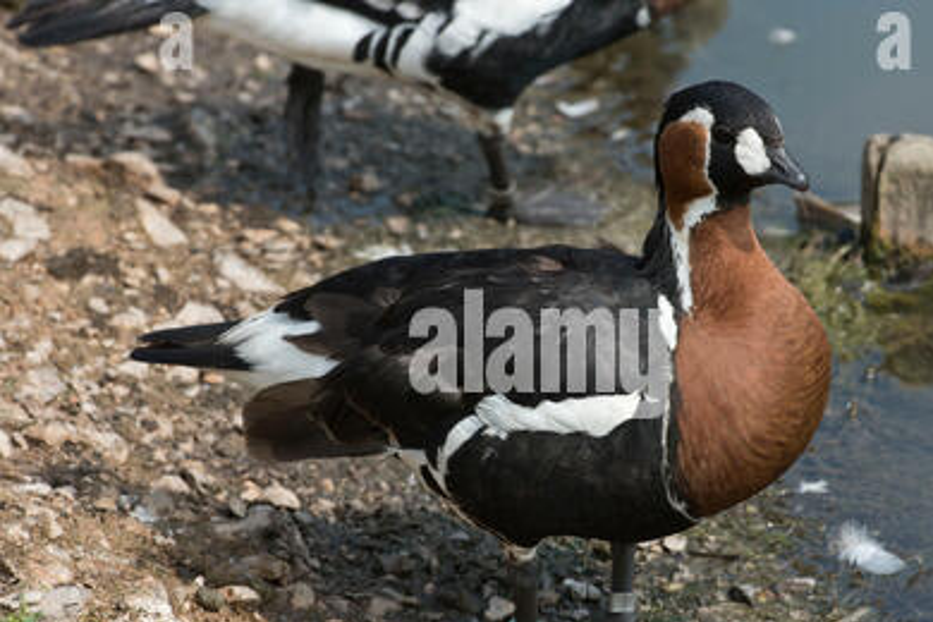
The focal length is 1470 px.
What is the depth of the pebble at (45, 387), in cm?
504.7
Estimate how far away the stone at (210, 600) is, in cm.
430.5
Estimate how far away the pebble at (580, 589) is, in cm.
485.0
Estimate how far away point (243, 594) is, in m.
4.39
